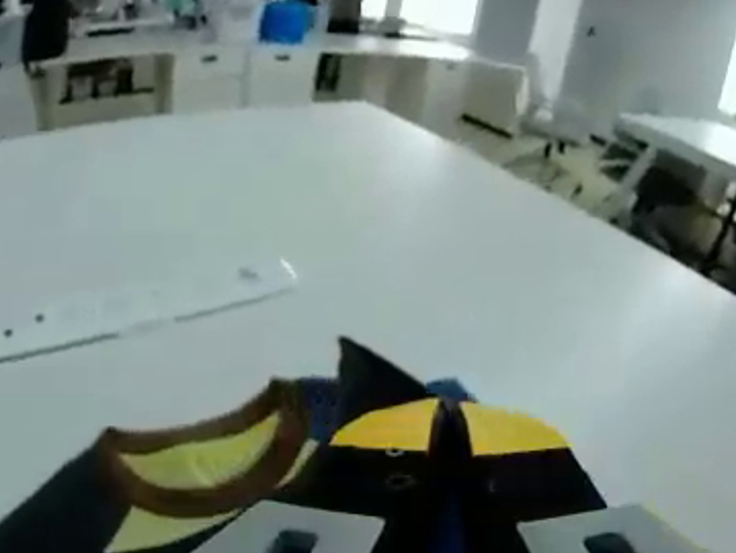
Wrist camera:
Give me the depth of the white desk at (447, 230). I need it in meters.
roughly 0.484 m

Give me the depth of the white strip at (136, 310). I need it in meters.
roughly 0.319 m

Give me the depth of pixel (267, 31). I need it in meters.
roughly 2.057 m

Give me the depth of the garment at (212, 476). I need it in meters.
roughly 0.212 m

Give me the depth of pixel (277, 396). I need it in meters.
roughly 0.266 m

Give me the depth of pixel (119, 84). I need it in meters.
roughly 3.626 m

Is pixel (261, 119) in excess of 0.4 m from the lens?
yep

